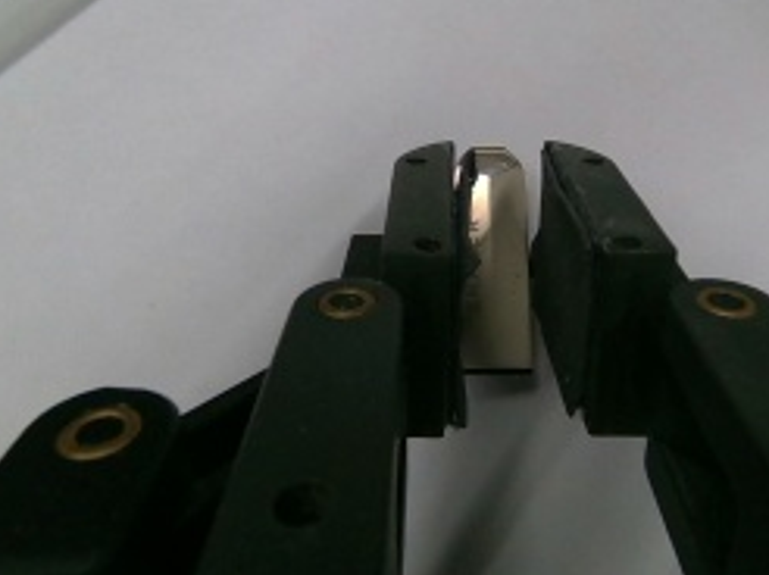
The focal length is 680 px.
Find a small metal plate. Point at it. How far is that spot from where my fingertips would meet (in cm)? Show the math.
Where the fingertips would meet: at (514, 215), depth ≈ 11.2 cm
Small metal plate: at (495, 295), depth ≈ 9.5 cm
Forward = object depth - fingertip depth = 9.5 - 11.2 = -1.7 cm
Right of the fingertips ≈ -0.4 cm
Down from the fingertips ≈ 1.1 cm
Total distance = sqrt(forward^2 + right^2 + down^2) = sqrt((-1.7)^2 + (-0.4)^2 + 1.1^2) = 2.1 cm
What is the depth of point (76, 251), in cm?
11.4
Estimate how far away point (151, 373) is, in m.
0.10
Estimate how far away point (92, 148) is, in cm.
12.4
